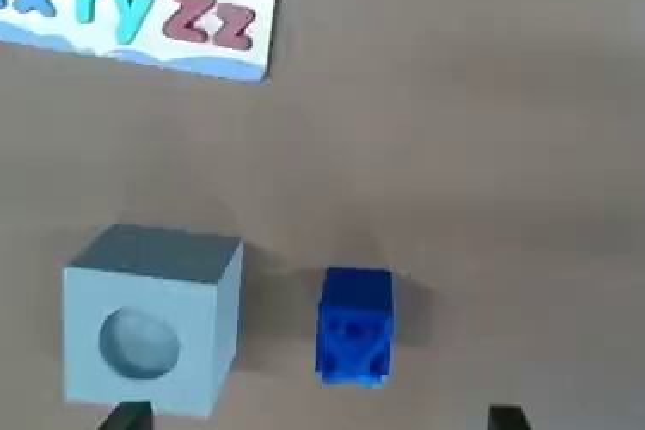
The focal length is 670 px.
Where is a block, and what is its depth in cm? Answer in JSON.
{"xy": [358, 298], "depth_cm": 41.9}
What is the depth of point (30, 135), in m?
0.441
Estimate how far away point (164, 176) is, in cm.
44.7
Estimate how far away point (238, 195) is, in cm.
44.9
